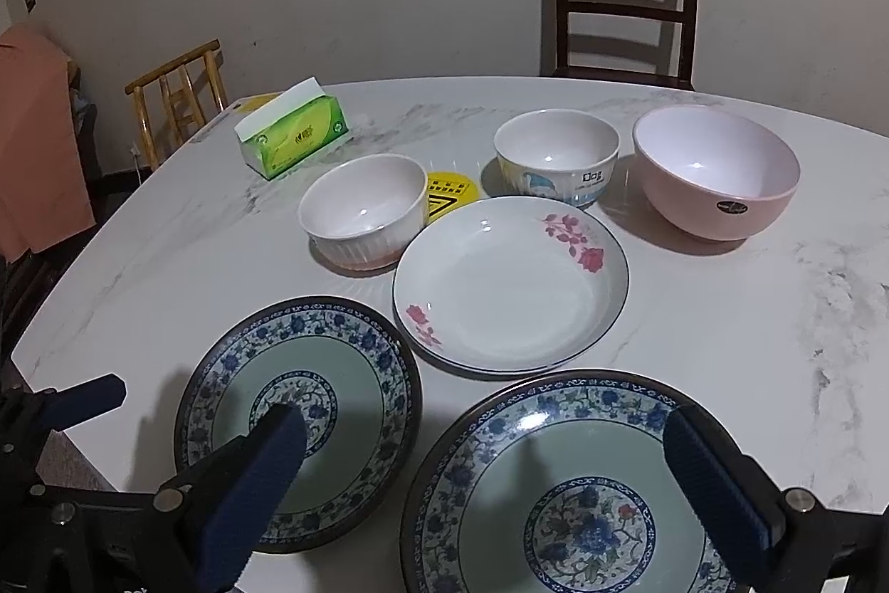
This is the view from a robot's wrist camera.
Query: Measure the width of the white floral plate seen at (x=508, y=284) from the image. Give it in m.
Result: 0.170 metres.
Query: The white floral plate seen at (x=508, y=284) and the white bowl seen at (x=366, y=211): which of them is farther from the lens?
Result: The white bowl.
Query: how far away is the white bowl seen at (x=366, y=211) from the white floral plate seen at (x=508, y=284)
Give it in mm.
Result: 160 millimetres.
